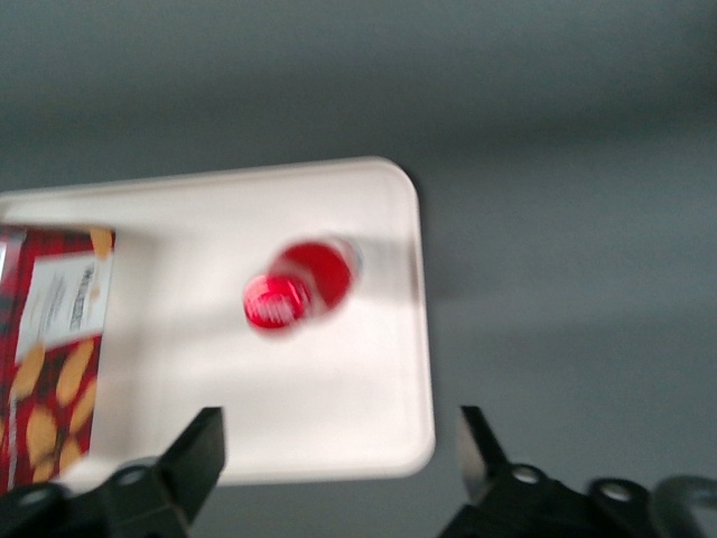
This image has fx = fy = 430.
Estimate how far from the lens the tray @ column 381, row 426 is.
38.2 cm or so.
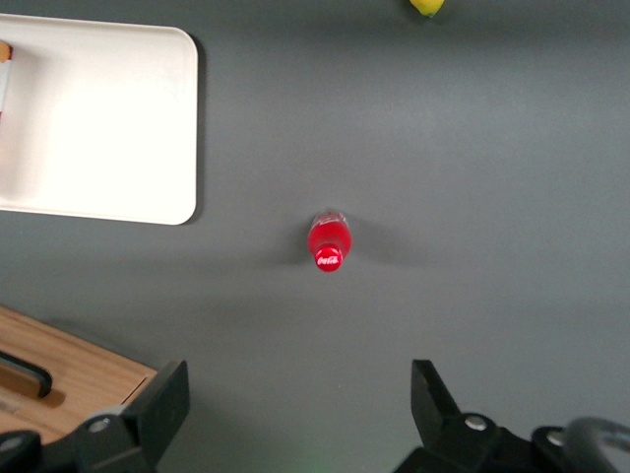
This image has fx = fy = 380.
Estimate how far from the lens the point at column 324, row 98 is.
51.9 cm or so.
